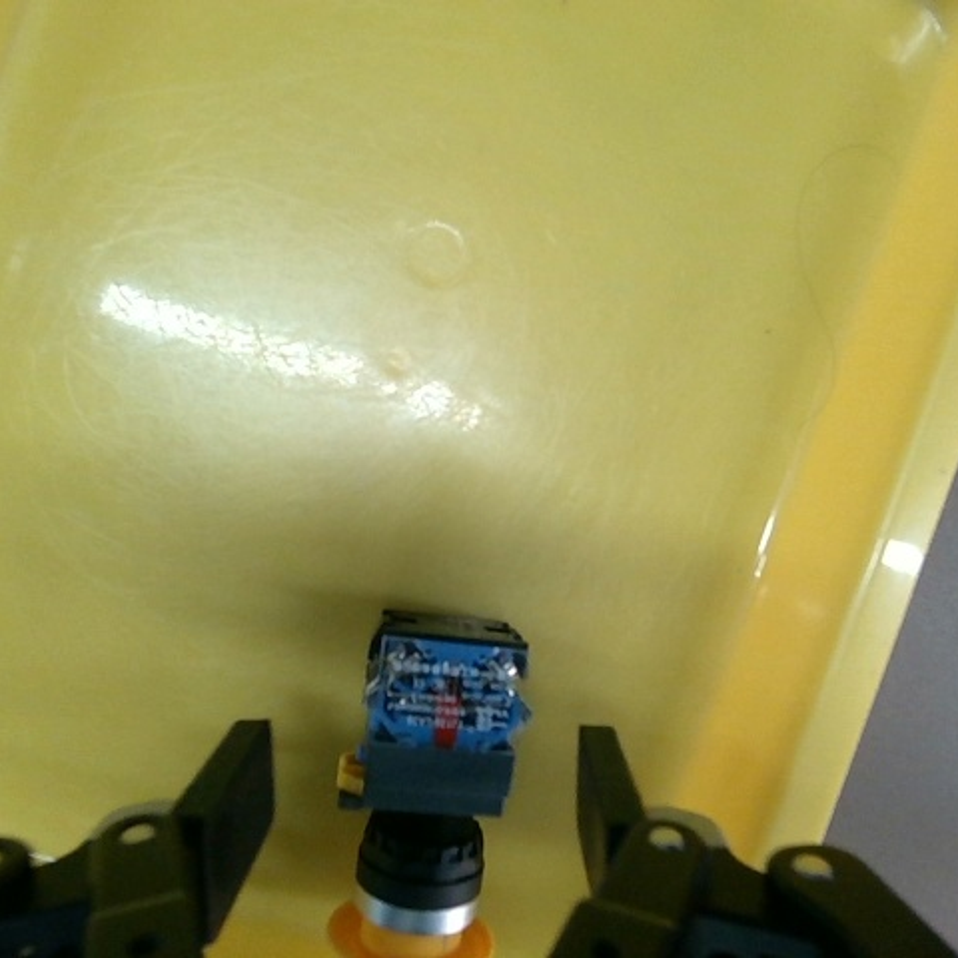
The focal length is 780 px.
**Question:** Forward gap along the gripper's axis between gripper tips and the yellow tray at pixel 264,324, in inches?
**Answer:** roughly 1.3 inches

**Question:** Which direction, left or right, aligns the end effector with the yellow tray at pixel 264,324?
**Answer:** left

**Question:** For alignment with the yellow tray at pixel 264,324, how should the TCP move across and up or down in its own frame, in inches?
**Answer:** left 1.6 inches / up 3.7 inches

